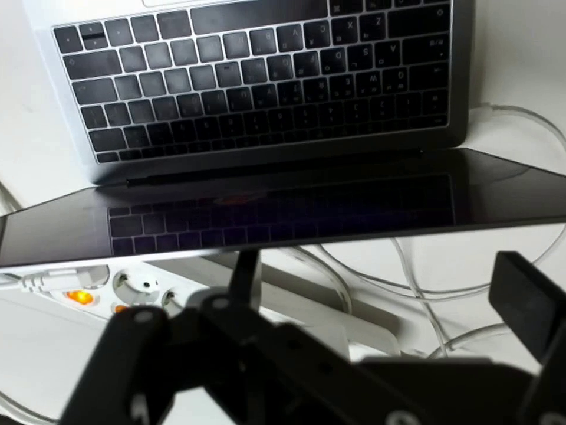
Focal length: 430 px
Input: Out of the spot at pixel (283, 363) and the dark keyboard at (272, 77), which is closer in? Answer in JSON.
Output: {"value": "spot at pixel (283, 363)"}
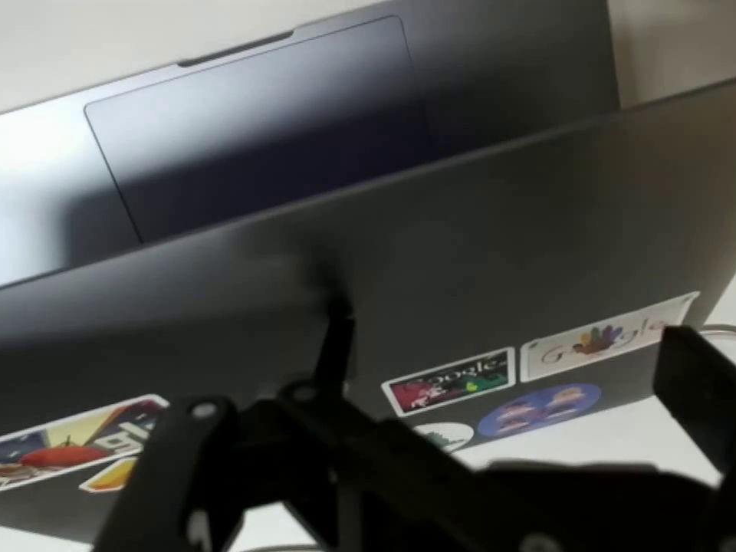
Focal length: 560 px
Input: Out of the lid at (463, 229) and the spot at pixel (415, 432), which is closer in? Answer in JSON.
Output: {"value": "spot at pixel (415, 432)"}
